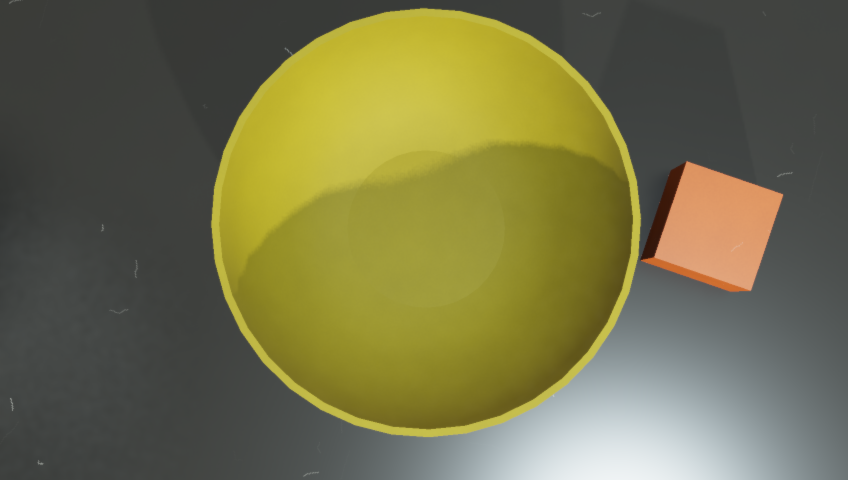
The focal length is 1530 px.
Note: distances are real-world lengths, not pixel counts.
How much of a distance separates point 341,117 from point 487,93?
6.3cm

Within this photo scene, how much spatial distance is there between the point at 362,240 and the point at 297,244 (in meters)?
0.029

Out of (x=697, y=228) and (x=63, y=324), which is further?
(x=63, y=324)

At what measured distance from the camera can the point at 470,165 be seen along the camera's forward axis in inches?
25.93

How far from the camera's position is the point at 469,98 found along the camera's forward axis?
0.648m

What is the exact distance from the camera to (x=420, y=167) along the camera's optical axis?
0.659 metres

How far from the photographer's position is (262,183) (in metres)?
0.631

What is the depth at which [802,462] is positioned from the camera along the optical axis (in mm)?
657

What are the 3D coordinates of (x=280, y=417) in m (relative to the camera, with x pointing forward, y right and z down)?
(0.658, -0.062, 0.076)

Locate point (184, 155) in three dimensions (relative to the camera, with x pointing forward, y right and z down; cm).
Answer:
(66.3, -10.4, -3.7)

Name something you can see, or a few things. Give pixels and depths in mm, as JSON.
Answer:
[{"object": "bowl", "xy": [426, 222], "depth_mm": 658}]

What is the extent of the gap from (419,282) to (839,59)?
20.7cm

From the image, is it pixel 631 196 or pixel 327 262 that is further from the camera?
pixel 327 262

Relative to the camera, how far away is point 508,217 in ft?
2.156

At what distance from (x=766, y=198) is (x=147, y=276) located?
26.4 centimetres

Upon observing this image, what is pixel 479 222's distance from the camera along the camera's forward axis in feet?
2.157

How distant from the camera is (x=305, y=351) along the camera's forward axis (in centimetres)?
62.6
